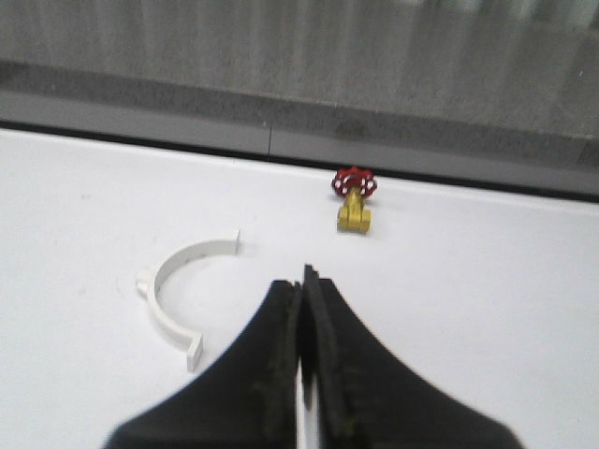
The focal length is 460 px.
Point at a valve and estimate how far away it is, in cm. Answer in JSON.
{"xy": [354, 182], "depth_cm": 52.9}
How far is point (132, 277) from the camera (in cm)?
41.8
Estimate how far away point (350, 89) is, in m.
0.55
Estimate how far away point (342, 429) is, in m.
0.06
